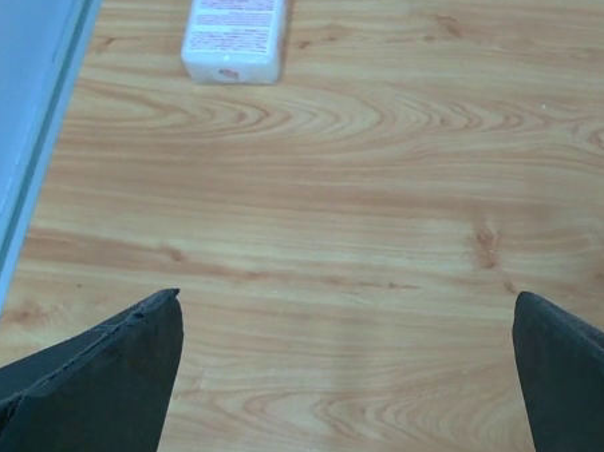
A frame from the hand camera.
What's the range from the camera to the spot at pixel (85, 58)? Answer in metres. 0.480 metres.
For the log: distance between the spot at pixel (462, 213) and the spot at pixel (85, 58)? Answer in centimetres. About 32.3 centimetres.
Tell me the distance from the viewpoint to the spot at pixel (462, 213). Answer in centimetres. The spot at pixel (462, 213) sits about 38.7 centimetres away.
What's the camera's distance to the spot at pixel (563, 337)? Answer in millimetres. Maybe 110 millimetres.
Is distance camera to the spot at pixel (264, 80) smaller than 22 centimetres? No
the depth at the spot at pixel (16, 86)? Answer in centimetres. Looks like 49.1 centimetres.
